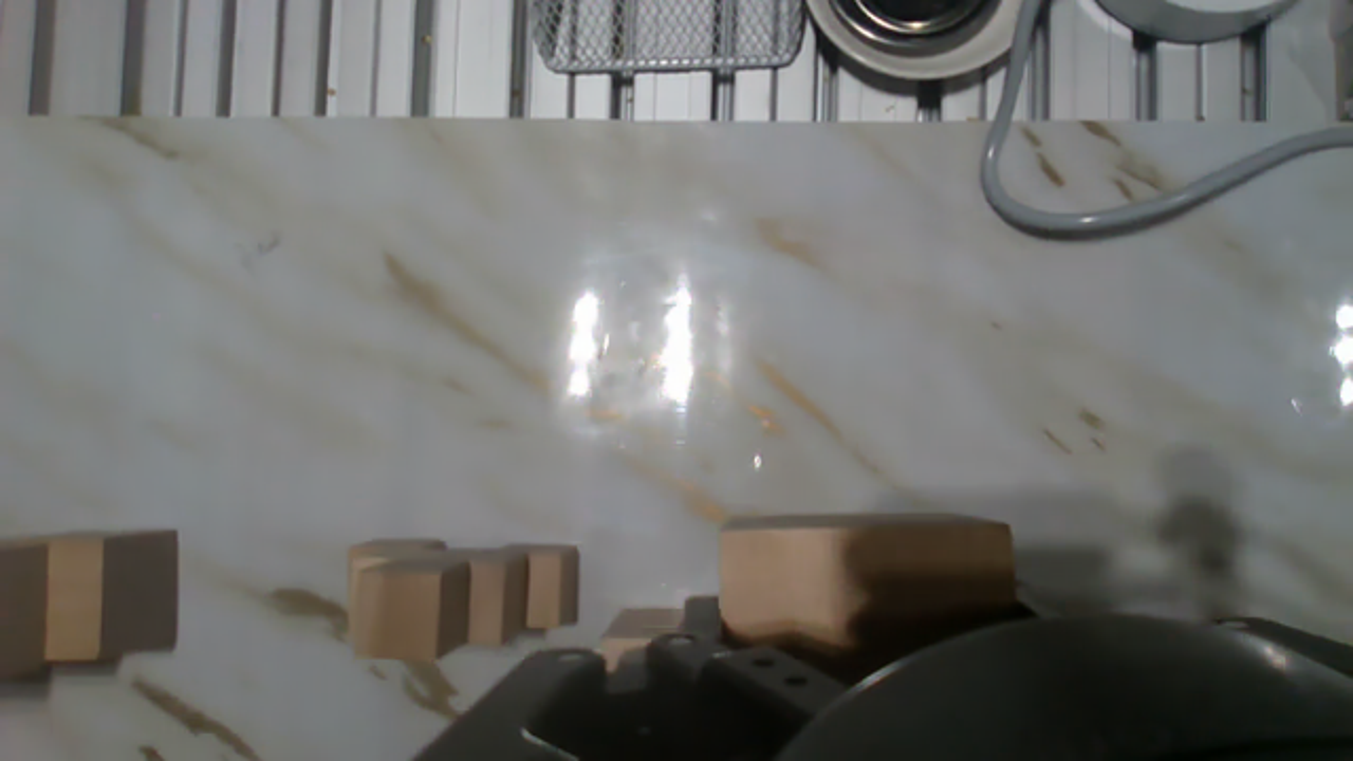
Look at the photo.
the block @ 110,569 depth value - 38.3 cm
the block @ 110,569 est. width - 5.1 cm
